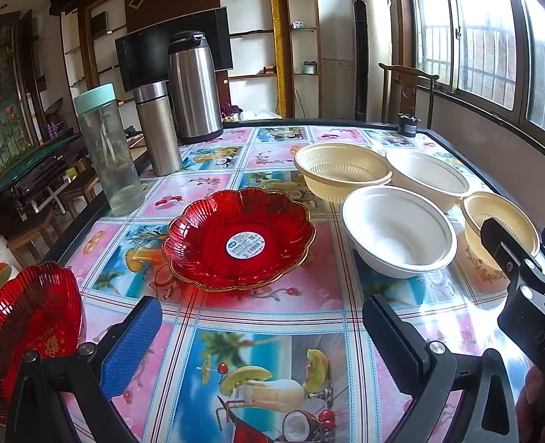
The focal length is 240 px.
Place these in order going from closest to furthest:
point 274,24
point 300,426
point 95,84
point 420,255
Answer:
1. point 300,426
2. point 420,255
3. point 274,24
4. point 95,84

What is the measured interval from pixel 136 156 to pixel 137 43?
4.164ft

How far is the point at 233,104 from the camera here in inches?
89.90

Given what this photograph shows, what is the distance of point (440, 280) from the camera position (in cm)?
20.6

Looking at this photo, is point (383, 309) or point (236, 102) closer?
point (383, 309)

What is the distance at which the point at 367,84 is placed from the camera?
169.9 cm

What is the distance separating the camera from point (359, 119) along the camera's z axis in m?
1.939

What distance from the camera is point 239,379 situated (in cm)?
14.9

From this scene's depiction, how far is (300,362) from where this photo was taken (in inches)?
6.24

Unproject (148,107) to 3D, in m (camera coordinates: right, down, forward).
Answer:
(-0.220, -0.207, 0.353)

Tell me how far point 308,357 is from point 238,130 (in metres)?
0.605

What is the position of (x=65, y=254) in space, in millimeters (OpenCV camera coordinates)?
(-309, 47, 254)

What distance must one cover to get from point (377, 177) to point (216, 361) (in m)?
0.319

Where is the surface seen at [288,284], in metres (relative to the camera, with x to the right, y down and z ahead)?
(0.016, 0.060, 0.220)

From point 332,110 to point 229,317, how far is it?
8.102 ft

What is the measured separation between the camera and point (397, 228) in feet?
0.851

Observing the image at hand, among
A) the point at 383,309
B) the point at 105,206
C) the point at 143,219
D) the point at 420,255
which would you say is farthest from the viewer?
the point at 105,206

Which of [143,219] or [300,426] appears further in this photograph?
[143,219]

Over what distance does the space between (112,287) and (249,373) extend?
0.592 feet

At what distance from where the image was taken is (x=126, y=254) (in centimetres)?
26.1

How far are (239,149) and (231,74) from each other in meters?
2.062

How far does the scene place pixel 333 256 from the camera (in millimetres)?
246

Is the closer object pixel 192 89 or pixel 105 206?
pixel 105 206
